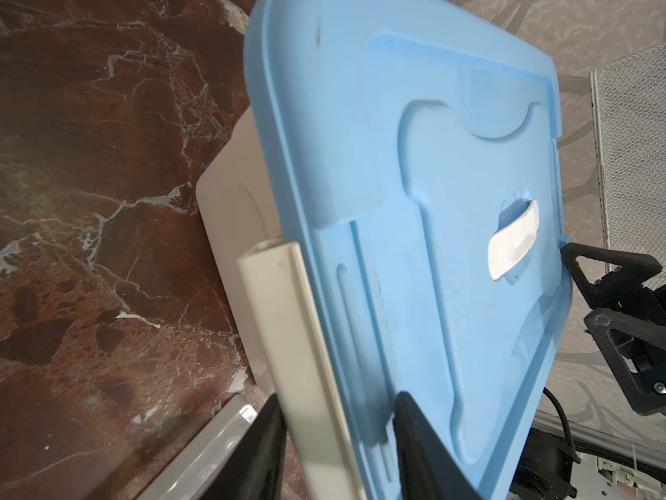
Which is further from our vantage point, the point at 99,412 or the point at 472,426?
the point at 99,412

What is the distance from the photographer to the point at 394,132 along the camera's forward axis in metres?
0.10

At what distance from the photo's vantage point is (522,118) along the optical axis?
7.88 inches

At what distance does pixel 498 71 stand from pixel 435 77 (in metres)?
0.09

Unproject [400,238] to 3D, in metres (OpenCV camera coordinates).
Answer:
(0.024, -0.004, 0.100)

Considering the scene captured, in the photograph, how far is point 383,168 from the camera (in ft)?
0.30

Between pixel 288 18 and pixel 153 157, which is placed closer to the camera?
pixel 288 18

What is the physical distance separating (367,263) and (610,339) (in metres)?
0.23

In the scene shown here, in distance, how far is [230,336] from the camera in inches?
9.45

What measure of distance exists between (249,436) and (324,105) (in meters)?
0.08

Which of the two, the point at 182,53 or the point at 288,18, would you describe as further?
the point at 182,53

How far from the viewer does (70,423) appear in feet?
0.58

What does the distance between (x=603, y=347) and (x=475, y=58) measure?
21.6cm

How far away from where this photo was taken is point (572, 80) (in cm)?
46.2

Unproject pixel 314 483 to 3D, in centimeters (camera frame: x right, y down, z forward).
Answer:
(-0.6, 6.9, 9.0)

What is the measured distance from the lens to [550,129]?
257 millimetres

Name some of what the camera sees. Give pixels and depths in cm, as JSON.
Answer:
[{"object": "white latch", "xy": [277, 303], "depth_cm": 8.0}]

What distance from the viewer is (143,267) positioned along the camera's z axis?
201mm
